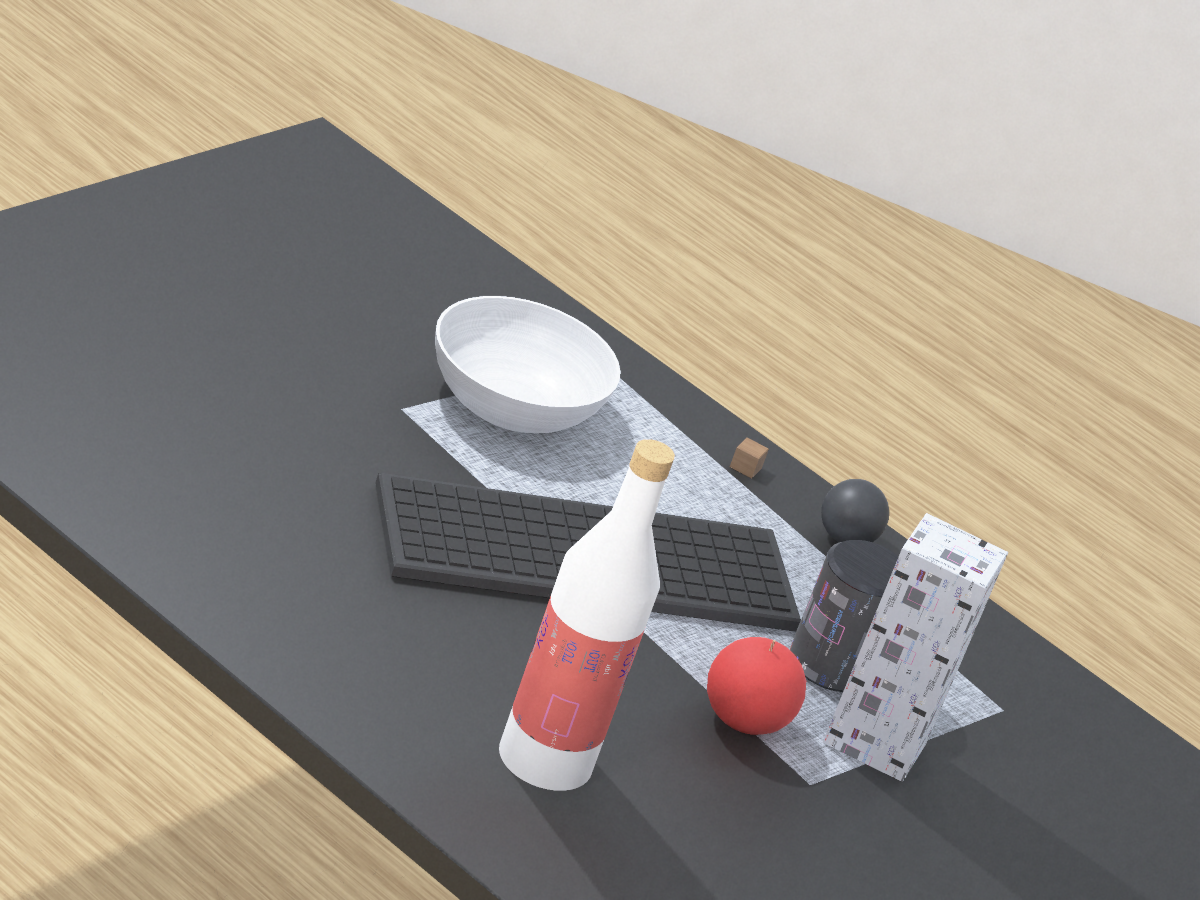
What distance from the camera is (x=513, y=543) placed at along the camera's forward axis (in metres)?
3.025

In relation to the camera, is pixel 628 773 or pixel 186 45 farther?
pixel 186 45

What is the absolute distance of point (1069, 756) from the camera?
3031 millimetres

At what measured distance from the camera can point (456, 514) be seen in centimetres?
303.6

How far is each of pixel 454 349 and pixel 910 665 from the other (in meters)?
0.579

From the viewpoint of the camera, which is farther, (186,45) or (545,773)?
(186,45)

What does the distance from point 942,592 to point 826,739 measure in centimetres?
18.2

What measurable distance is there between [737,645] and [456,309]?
1.604 ft

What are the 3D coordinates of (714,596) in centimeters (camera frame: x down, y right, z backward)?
(12.4, 9.7, -304.5)

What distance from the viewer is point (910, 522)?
493.4cm

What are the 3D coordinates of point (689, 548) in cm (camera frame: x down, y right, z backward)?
(8.4, 7.7, -309.3)

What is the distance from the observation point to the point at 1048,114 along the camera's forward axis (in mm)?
5540

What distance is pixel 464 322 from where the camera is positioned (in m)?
3.243

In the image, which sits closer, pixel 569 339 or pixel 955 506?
pixel 569 339

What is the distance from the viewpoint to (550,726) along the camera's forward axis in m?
2.765

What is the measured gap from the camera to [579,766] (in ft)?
9.161

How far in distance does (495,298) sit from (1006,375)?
7.210 ft

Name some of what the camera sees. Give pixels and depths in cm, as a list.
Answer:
- keyboard (545, 529): 305.5 cm
- box (914, 646): 287.4 cm
